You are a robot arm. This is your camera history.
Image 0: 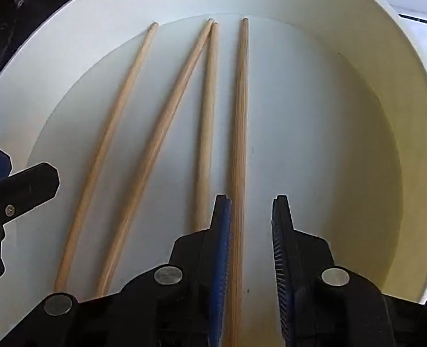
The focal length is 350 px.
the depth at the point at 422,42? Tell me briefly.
I'd say 199 mm.
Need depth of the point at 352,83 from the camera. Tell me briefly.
I'd say 192 mm.
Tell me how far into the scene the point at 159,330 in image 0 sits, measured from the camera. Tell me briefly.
It's 68 mm away.
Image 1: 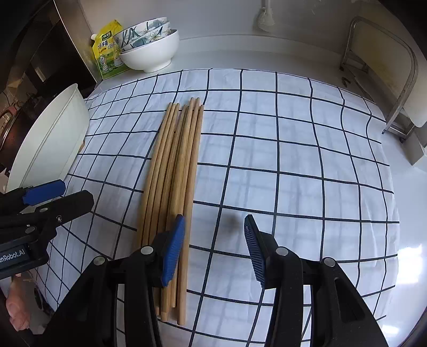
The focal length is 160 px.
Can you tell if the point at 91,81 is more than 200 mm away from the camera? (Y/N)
Y
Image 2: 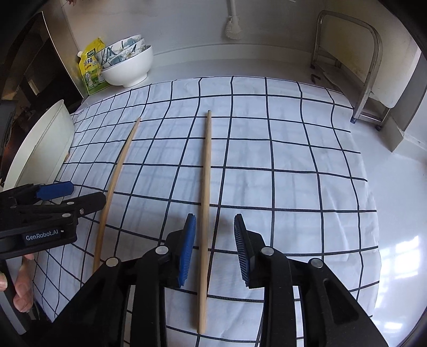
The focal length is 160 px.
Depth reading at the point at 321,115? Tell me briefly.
About 176 mm.
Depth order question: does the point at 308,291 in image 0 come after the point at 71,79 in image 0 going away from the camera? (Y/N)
N
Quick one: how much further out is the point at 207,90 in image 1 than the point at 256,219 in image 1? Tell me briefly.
73 mm.
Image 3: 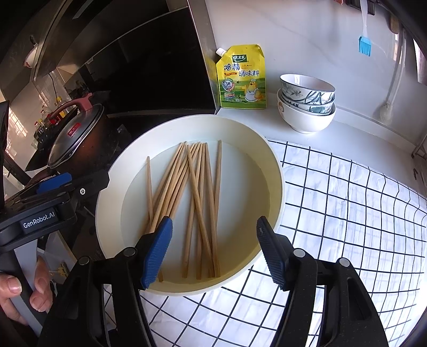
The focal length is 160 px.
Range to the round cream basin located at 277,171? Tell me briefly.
199 mm, roughly.
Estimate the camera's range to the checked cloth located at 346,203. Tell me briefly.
It's 222 mm away.
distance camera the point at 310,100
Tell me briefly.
About 230 mm from the camera.
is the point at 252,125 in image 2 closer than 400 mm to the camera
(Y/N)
Y
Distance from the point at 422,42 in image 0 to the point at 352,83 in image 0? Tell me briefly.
~71 mm
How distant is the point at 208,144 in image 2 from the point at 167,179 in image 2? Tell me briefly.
~59 mm
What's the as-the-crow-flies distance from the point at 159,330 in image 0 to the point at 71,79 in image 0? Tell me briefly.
About 251 mm, straight-line.
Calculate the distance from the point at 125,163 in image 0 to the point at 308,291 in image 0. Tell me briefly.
Somewhere around 172 mm.
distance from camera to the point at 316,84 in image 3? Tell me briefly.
It's 262 mm away.
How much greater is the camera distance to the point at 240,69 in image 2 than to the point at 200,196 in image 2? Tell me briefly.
129 mm behind.
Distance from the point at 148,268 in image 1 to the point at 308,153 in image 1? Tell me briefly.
Around 170 mm, point to point.
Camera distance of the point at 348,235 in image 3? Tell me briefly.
The camera is 194 mm from the point at 348,235 in image 3.
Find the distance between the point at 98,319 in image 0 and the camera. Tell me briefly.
Estimated at 75 mm.
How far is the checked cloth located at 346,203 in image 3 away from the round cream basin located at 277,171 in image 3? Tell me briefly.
Best guess: 167 mm.
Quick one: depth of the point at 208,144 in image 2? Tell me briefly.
Around 178 mm.
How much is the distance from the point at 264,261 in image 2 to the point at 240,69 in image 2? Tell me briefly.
roughly 343 mm
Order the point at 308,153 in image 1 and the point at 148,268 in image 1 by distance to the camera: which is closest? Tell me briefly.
That's the point at 148,268 in image 1.
